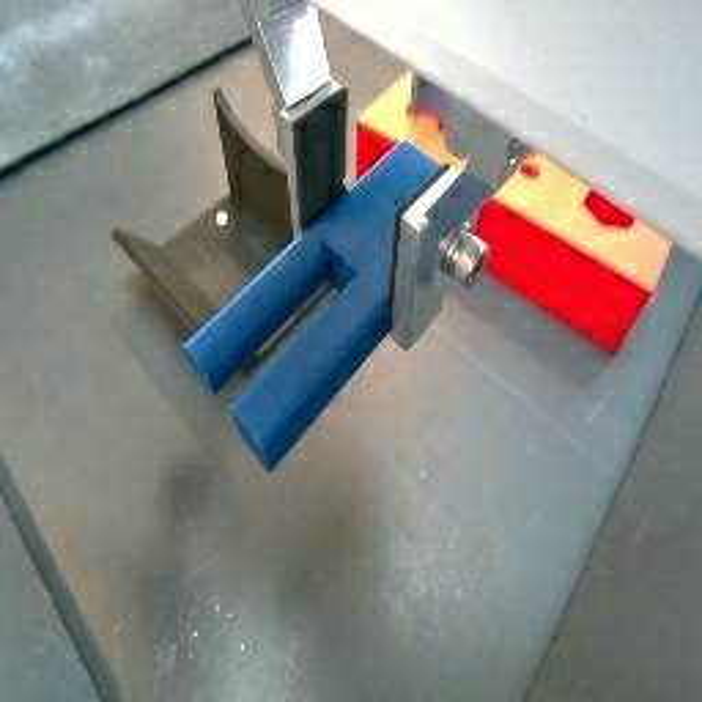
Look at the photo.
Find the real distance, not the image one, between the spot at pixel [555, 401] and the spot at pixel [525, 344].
3.7 centimeters
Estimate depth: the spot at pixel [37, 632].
19.6 centimeters
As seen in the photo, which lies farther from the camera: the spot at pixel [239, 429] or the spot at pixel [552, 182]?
The spot at pixel [552, 182]
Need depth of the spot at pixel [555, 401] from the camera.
27.8 centimeters
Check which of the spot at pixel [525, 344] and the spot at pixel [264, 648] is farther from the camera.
The spot at pixel [525, 344]
